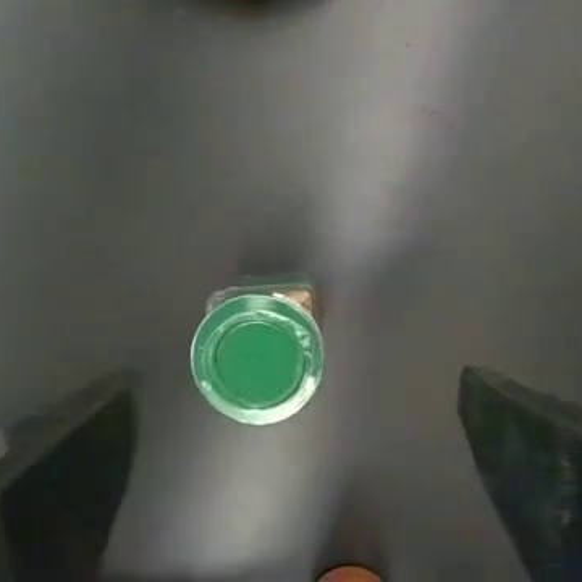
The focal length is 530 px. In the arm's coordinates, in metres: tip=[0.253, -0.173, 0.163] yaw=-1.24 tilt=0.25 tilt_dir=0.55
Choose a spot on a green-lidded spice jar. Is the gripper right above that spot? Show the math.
Green-lidded spice jar: at (257, 356)
Going straight down, the gripper lands at: (298, 336)
Gap right in the image ≈ -0.013 m
Gap up in the image ≈ -0.006 m
Image right, in the arm's axes = (cos(yaw), sin(yaw)) = (cos(-1.24), sin(-1.24)) = (0.325, -0.946)
Image up, in the arm's axes = (-sin(yaw), cos(yaw)) = (0.946, 0.325)
Move = gap right × image right + gap up × image up = -0.013 × (0.325, -0.946) + (-0.006) × (0.946, 0.325) = (-0.010, 0.010) m
Goal = tip + move = (0.253, -0.173) + (-0.010, 0.010) = (0.243, -0.163) m
Length of the move = √((-0.010)² + 0.010²) = 0.014 m
Lined up (within 0.02 m)? 0.014 < 0.02, so yes
